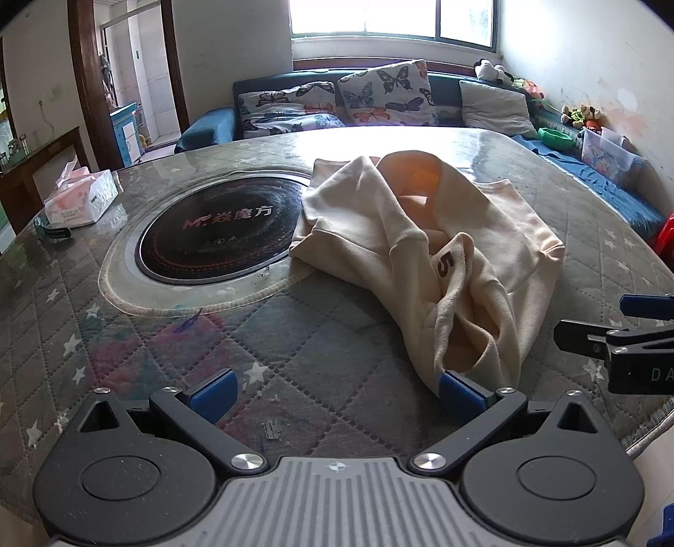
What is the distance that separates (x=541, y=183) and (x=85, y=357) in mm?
642

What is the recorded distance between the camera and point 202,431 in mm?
72

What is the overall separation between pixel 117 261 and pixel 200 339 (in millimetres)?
190

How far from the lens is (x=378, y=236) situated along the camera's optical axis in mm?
253

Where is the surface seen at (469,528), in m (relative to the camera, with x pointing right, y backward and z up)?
(0.025, -0.043, -0.043)

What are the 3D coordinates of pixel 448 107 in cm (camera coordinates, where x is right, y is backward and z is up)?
(77.9, -181.1, 133.5)

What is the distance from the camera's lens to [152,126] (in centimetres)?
318.6

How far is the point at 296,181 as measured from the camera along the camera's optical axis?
16.02 inches

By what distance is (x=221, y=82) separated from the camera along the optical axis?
161.6 cm

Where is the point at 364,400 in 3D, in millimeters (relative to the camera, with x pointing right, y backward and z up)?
(16, -179, -62)

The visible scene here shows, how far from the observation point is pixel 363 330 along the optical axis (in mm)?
217

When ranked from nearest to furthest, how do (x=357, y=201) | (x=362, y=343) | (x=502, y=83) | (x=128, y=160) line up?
(x=362, y=343), (x=357, y=201), (x=502, y=83), (x=128, y=160)

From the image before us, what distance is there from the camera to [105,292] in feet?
0.839

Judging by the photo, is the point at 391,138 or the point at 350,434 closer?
the point at 350,434

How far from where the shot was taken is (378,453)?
155 mm

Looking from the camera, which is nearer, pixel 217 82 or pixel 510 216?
pixel 510 216

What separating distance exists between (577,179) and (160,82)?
454.3 centimetres

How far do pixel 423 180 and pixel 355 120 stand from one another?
1742 mm

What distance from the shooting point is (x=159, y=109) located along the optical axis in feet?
10.277

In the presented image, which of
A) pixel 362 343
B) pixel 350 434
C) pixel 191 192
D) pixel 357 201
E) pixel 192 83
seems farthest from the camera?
pixel 192 83

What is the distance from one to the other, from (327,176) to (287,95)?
1.628 m

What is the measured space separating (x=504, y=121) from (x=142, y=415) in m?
2.395

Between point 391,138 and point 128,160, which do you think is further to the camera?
point 128,160
